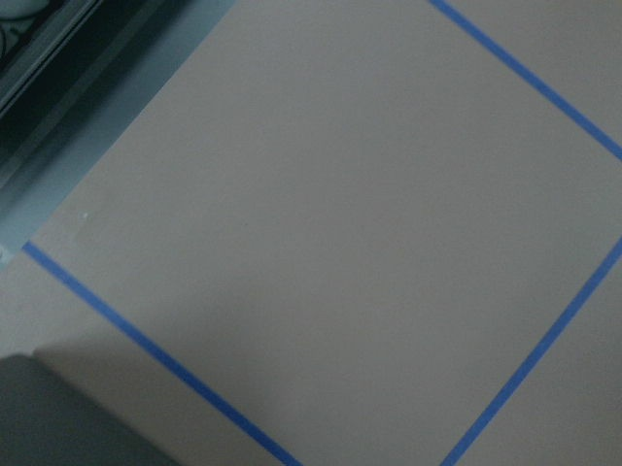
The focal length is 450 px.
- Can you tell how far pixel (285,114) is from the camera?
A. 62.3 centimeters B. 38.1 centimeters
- B
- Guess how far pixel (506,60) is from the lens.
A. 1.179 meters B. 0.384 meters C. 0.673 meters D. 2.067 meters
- B
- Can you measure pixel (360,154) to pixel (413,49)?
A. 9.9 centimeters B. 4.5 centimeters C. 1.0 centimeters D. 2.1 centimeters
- A
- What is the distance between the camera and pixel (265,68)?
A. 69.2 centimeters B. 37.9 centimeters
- B
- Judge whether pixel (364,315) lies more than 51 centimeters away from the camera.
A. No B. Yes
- A
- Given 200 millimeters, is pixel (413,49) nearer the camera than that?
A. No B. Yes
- A
